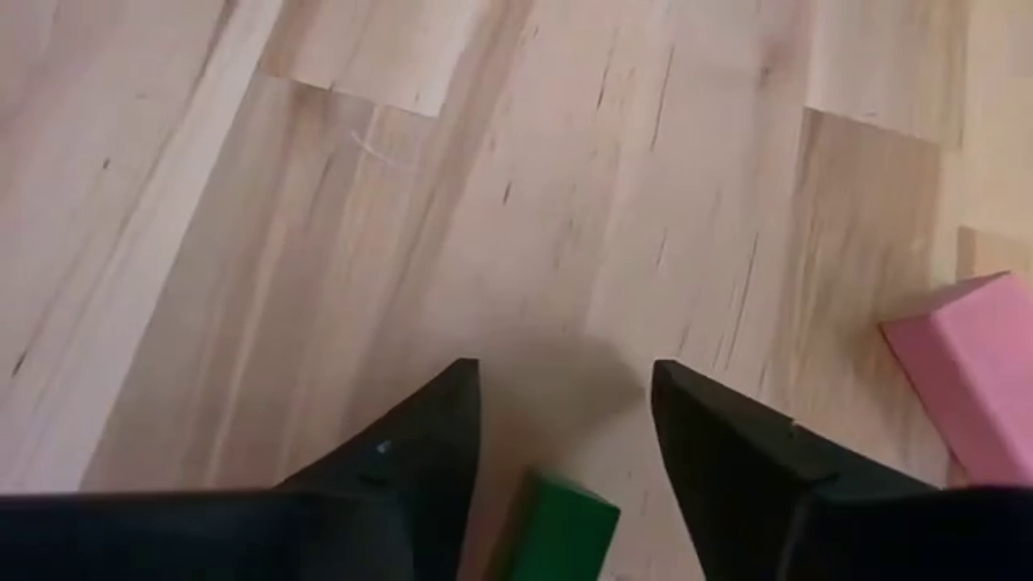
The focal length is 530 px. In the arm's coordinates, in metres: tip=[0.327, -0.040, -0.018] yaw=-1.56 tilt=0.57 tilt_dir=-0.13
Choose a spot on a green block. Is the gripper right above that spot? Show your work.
Green block: pixel (556, 525)
Going straight down, the gripper lands at: (577, 379)
Gap right in the picture ≈ -0.006 m
Gap up in the picture ≈ -0.026 m
Picture right, in the arm's axes = (cos(yaw), sin(yaw)) = (cos(-1.56), sin(-1.56)) = (0.011, -1.000)
Picture up, in the arm's axes = (-sin(yaw), cos(yaw)) = (1.000, 0.011)
Move = gap right × picture right + gap up × picture up = -0.006 × (0.011, -1.000) + (-0.026) × (1.000, 0.011) = (-0.026, 0.006) m
Target = tip + move = (0.327, -0.040) + (-0.026, 0.006) = (0.301, -0.034) m
Length of the move = √((-0.026)² + 0.006²) = 0.027 m
Lined up (within 0.02 m)? 0.027 ≥ 0.02, so no
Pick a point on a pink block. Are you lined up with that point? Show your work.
Pink block: pixel (969, 380)
Going straight down, the gripper lands at: (577, 379)
Gap right in the picture ≈ 0.071 m
Gap up in the picture ≈ 0.000 m
Picture right, in the arm's axes = (cos(yaw), sin(yaw)) = (cos(-1.56), sin(-1.56)) = (0.011, -1.000)
Picture up, in the arm's axes = (-sin(yaw), cos(yaw)) = (1.000, 0.011)
Move = gap right × picture right + gap up × picture up = 0.071 × (0.011, -1.000) + 0.000 × (1.000, 0.011) = (0.001, -0.071) m
Target = tip + move = (0.327, -0.040) + (0.001, -0.071) = (0.328, -0.111) m
Length of the move = √(0.001² + (-0.071)²) = 0.071 m
Lined up (within 0.02 m)? 0.071 ≥ 0.02, so no
